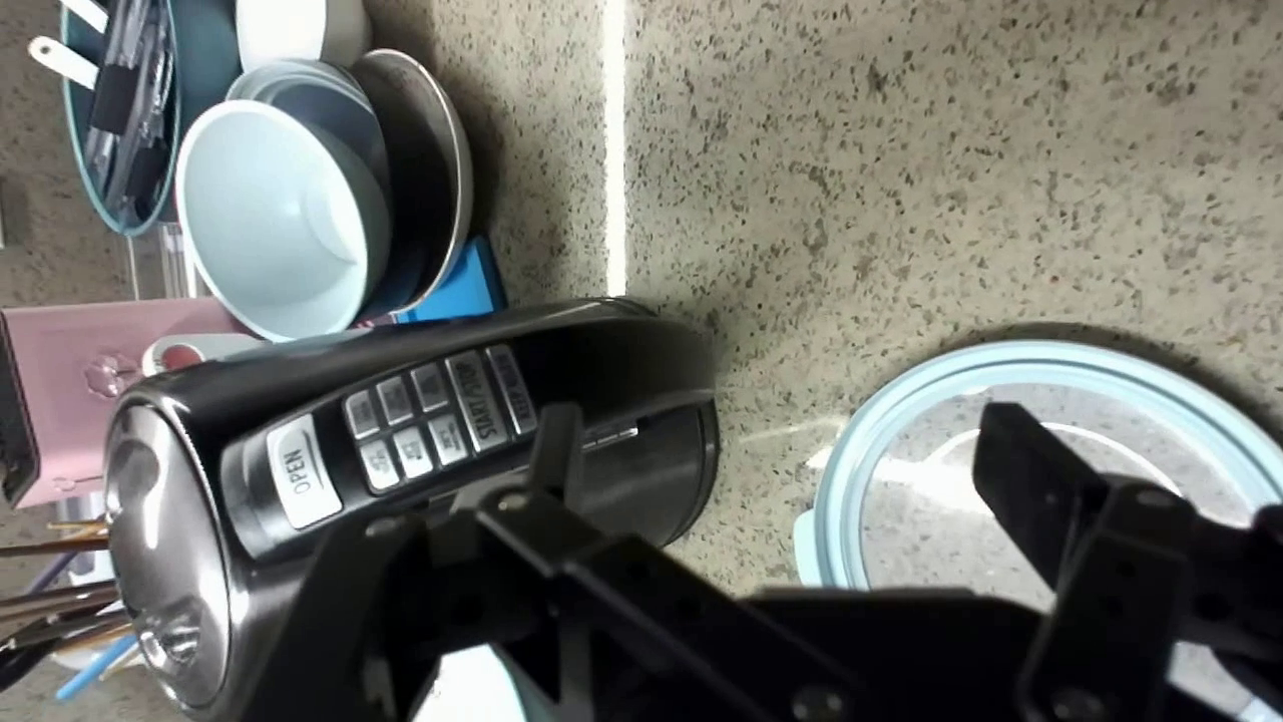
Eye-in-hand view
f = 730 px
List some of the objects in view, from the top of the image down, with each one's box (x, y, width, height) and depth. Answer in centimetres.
blue utensil container: [60, 0, 181, 237]; 53.0 cm
white handled utensil: [28, 36, 70, 54]; 64.5 cm
metal bowl: [350, 49, 124, 264]; 46.3 cm
light blue bowl: [175, 100, 216, 241]; 50.6 cm
blue plastic object: [396, 237, 111, 86]; 48.8 cm
pink box: [0, 298, 244, 209]; 40.9 cm
clear round plastic lid: [852, 384, 402, 331]; 33.0 cm
paintbrush: [0, 610, 129, 40]; 43.4 cm

